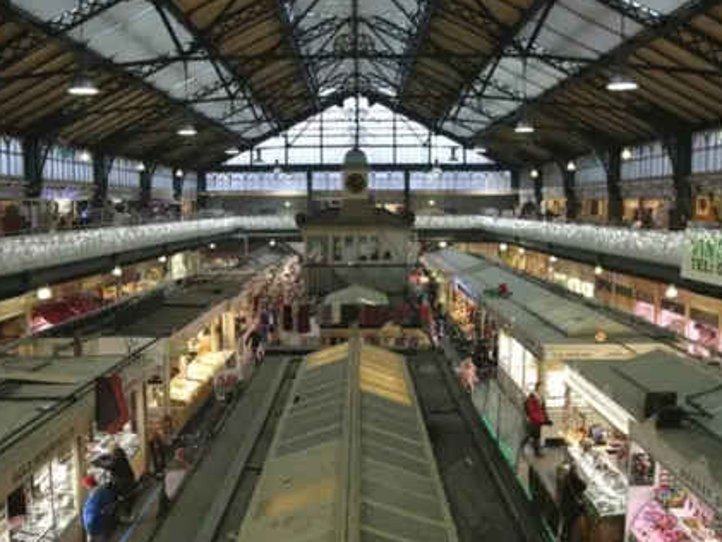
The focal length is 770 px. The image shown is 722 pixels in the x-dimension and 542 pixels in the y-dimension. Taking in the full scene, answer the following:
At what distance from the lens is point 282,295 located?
31.5 metres

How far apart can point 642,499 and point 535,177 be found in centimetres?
4563

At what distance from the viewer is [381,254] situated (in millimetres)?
21853

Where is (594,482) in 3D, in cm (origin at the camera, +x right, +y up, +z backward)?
(303, -276, -1014)

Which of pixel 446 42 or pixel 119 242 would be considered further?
pixel 446 42

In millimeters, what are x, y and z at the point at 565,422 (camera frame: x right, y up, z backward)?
(3109, -2312, -11854)

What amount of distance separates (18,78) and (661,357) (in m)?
17.9

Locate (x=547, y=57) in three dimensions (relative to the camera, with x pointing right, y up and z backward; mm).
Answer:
(5072, 5799, -20993)

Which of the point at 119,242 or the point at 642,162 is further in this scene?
the point at 642,162

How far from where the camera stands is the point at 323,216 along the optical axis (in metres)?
21.8

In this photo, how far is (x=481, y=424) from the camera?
671cm

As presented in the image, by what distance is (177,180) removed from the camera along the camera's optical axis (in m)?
52.7

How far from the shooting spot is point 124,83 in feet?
90.5

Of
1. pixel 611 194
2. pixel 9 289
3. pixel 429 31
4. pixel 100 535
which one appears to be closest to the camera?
pixel 100 535

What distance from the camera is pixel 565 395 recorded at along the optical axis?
40.2ft

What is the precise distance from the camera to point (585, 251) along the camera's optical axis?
24.5 meters

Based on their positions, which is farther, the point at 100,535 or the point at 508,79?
the point at 508,79

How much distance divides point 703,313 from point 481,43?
15.3 meters

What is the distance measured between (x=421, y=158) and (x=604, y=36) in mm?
31248

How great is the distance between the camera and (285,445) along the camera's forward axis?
17.2 feet

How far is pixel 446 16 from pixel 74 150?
17979 millimetres

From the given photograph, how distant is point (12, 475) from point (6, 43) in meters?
17.0

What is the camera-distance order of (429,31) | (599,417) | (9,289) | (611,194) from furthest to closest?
1. (611,194)
2. (429,31)
3. (9,289)
4. (599,417)
